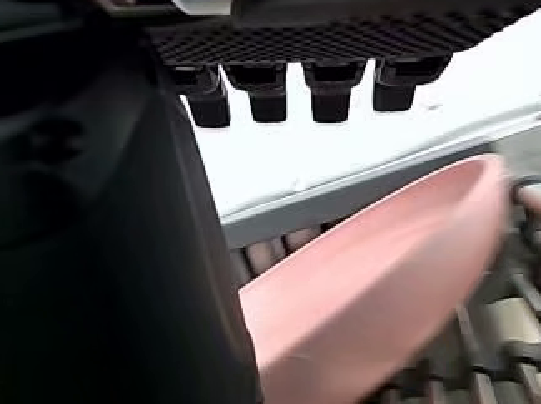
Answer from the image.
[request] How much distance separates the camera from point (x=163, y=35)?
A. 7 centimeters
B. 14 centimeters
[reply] A.
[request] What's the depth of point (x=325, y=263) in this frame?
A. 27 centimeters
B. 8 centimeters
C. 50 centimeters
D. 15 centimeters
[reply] A.
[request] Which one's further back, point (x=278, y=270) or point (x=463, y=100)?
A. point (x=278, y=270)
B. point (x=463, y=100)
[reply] B.
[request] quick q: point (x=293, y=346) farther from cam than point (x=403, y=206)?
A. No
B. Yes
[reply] A.
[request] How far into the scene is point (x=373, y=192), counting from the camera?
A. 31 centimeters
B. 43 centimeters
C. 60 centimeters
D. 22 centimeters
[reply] A.
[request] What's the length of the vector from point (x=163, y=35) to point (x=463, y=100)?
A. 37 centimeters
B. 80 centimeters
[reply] A.
